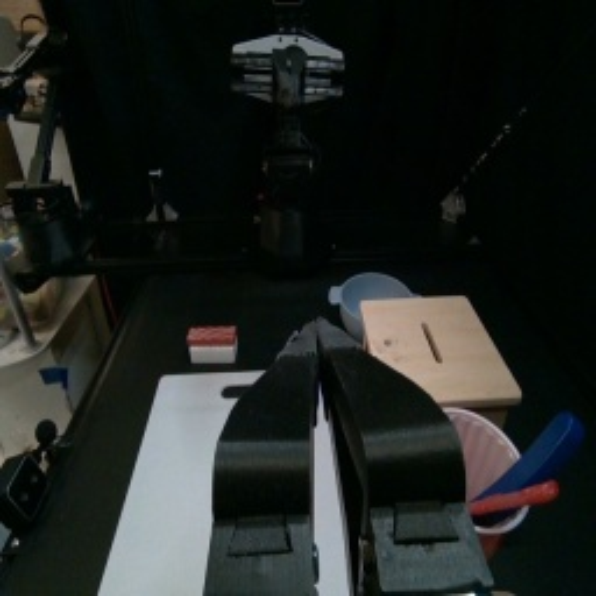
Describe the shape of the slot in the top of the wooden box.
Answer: The slot is long and narrow with rounded ends.
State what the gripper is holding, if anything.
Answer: Nothing visible
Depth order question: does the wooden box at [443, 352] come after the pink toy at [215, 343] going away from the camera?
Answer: no
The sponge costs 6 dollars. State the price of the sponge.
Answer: The sponge costs 6 dollars.
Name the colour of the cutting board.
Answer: The cutting board is white.
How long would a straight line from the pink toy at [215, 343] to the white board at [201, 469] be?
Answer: 168 mm
